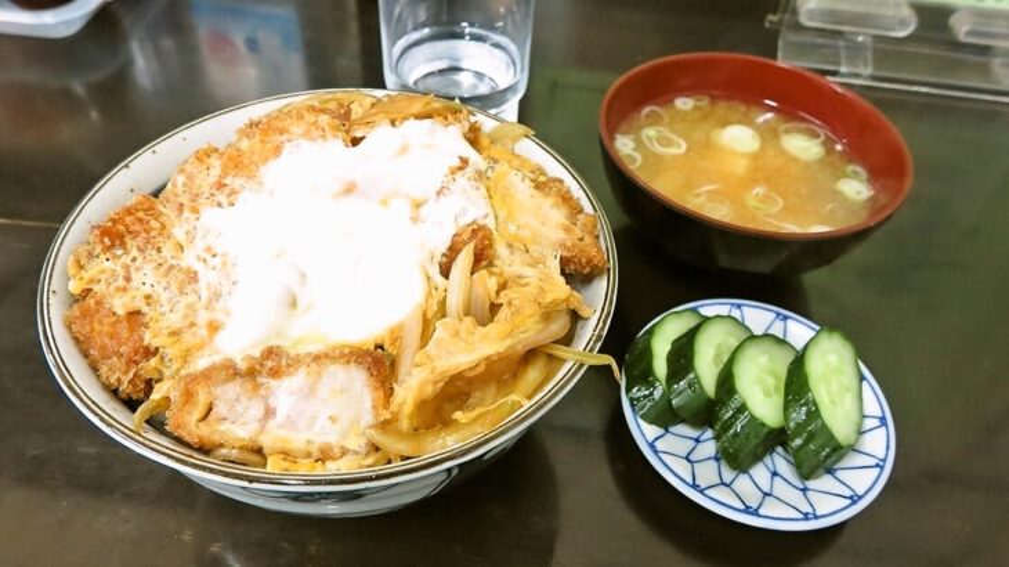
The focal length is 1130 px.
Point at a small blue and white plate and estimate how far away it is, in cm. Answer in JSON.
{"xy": [776, 470], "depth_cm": 37.7}
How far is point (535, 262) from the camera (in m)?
0.359
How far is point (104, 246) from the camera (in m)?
0.353
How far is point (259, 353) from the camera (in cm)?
32.9
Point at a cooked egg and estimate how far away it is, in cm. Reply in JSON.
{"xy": [335, 239], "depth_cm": 34.9}
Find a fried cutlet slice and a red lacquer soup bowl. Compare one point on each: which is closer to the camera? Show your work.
Fried cutlet slice: pixel (285, 403), depth ≈ 32.3 cm
Red lacquer soup bowl: pixel (789, 100), depth ≈ 47.9 cm
Depths: 32.3 < 47.9
Answer: fried cutlet slice
